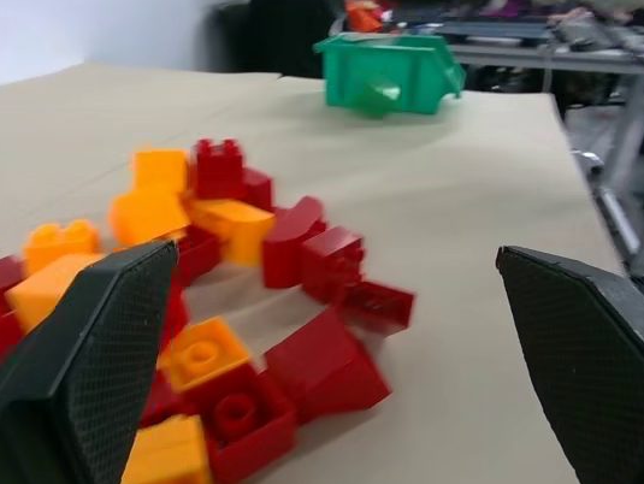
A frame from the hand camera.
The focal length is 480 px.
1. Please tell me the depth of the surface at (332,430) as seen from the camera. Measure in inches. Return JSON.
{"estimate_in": 7.0}
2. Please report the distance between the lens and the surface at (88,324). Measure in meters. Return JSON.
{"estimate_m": 0.064}
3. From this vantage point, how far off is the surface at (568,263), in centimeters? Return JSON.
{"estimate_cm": 8.6}
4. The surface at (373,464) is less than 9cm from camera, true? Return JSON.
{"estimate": false}
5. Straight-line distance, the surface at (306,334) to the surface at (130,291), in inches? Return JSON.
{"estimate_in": 4.7}
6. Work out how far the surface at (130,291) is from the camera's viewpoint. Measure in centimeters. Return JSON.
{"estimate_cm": 7.5}
